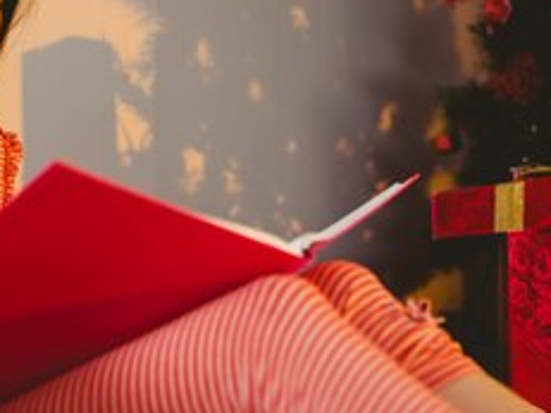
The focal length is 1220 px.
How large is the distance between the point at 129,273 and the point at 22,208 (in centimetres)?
12

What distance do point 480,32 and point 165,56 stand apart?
487 millimetres

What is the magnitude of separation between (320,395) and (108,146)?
122 centimetres

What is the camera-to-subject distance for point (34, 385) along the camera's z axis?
0.80 metres

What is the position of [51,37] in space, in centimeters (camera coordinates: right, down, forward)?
(-32, -24, 173)

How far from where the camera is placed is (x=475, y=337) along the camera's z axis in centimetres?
213

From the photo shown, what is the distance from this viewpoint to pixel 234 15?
2.00 meters

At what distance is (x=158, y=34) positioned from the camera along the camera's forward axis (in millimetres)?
1879

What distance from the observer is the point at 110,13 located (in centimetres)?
181

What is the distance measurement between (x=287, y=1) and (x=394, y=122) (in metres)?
0.33

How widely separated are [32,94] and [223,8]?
0.42 m

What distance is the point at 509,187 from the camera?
147cm

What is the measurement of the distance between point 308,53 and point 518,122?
0.44 m

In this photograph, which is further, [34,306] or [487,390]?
[487,390]

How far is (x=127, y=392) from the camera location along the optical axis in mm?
682

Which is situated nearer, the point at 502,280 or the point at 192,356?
the point at 192,356

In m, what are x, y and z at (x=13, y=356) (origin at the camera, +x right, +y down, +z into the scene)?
(-0.16, 0.09, 0.74)

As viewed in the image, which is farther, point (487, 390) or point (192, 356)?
point (487, 390)

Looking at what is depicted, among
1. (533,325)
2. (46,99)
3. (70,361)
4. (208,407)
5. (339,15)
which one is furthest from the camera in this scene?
(339,15)

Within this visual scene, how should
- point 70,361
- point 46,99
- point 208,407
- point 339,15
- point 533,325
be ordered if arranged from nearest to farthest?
1. point 208,407
2. point 70,361
3. point 533,325
4. point 46,99
5. point 339,15

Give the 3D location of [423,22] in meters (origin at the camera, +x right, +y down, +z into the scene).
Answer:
(0.28, -0.35, 2.30)

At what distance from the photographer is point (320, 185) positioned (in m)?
2.13

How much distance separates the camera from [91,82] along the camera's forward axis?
5.85ft
